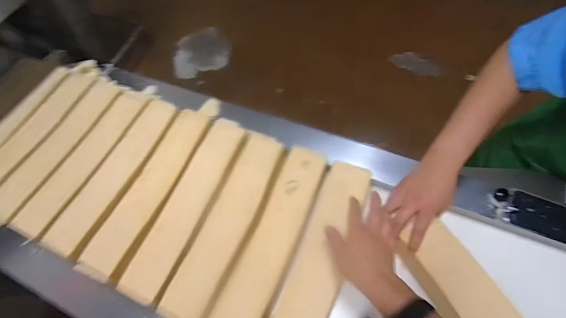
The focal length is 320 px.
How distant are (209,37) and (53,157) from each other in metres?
1.639

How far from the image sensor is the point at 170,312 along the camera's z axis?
19.96 inches

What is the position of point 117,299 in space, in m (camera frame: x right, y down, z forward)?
(-0.300, 0.253, 0.561)

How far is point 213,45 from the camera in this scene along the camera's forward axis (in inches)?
84.11

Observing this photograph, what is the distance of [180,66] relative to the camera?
206.5 centimetres

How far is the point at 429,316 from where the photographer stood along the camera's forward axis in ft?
1.205

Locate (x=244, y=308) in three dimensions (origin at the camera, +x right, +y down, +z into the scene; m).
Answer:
(-0.064, 0.247, 0.520)

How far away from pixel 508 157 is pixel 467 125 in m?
0.260

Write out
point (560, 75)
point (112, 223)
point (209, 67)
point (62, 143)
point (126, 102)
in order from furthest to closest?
1. point (209, 67)
2. point (126, 102)
3. point (62, 143)
4. point (112, 223)
5. point (560, 75)

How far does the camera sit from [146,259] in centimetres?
55.1

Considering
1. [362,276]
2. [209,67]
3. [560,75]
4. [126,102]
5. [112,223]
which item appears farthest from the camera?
[209,67]

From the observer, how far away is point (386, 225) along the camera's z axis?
47.7cm

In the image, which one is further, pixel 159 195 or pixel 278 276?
pixel 159 195

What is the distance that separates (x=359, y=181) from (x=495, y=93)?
0.242m

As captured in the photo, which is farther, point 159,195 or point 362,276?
point 159,195

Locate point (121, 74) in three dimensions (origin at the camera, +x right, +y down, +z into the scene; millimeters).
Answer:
(-442, -230, 871)

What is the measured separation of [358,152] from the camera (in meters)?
0.702

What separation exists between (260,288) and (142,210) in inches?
10.57

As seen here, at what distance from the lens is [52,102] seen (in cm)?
80.3

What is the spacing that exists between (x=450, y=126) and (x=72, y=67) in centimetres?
90.5

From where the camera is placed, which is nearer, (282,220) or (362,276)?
(362,276)

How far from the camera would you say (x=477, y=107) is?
1.665ft

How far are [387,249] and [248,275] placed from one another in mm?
236
